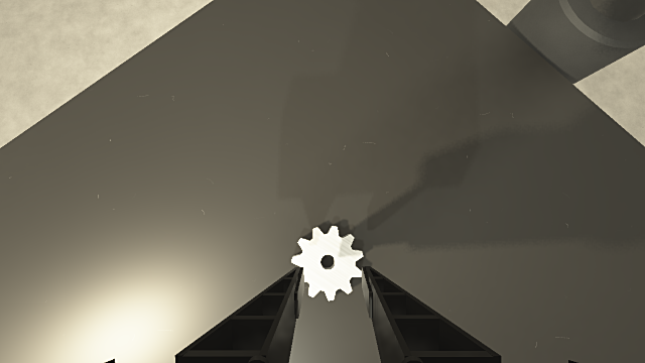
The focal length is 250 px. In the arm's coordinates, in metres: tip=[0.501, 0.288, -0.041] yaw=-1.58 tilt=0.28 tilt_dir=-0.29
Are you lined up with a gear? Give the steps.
Gear: pixel (334, 272)
Going straight down, the gripper lands at: (328, 266)
Error right in the image ≈ 0.003 m
Error up in the image ≈ -0.002 m
Image right, in the arm's axes = (cos(yaw), sin(yaw)) = (cos(-1.58), sin(-1.58)) = (-0.009, -1.000)
Image up, in the arm's axes = (-sin(yaw), cos(yaw)) = (1.000, -0.009)
Move = error right × image right + error up × image up = 0.003 × (-0.009, -1.000) + (-0.002) × (1.000, -0.009) = (-0.002, -0.003) m
New position = tip + move = (0.501, 0.288) + (-0.002, -0.003) = (0.499, 0.285) m
Distance to move = √((-0.002)² + (-0.003)²) = 0.004 m
Lined up (within 0.02 m)? 0.004 < 0.02, so yes
